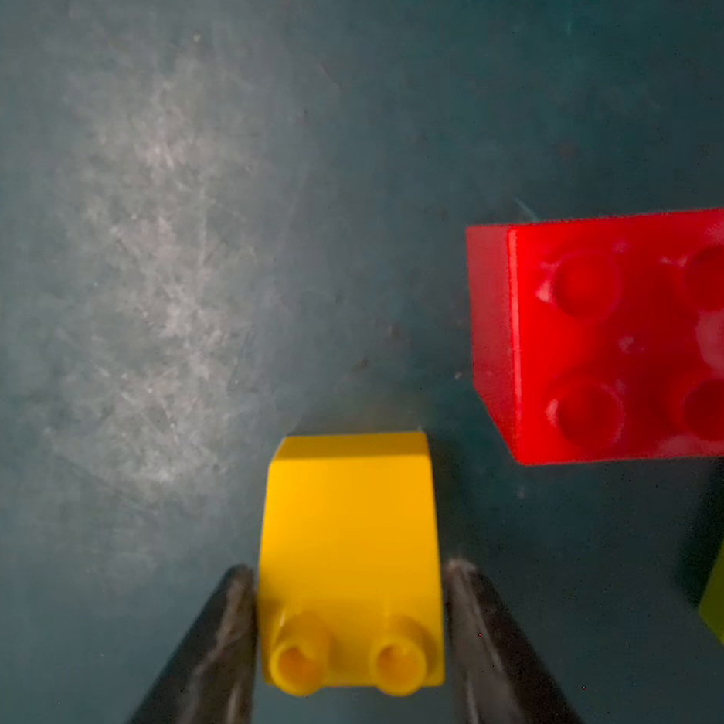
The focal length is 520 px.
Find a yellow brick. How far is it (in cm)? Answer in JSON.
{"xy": [350, 547], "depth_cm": 8.7}
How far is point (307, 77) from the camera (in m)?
0.109
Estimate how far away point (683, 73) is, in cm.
10.4
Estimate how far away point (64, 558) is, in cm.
12.3
